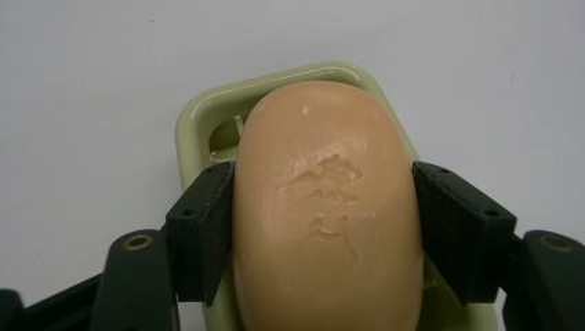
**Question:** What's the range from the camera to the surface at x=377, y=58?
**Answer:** approximately 16.9 cm

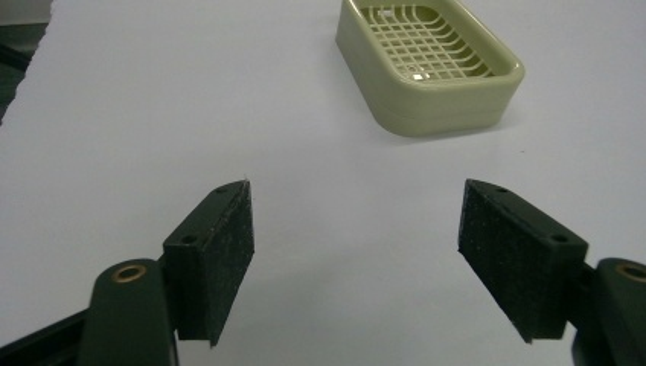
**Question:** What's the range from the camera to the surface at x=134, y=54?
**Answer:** approximately 22.2 cm

